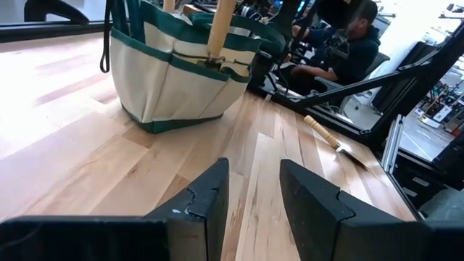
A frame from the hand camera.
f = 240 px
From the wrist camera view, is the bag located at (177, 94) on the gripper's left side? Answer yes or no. yes
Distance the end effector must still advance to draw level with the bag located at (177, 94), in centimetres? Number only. 19.3
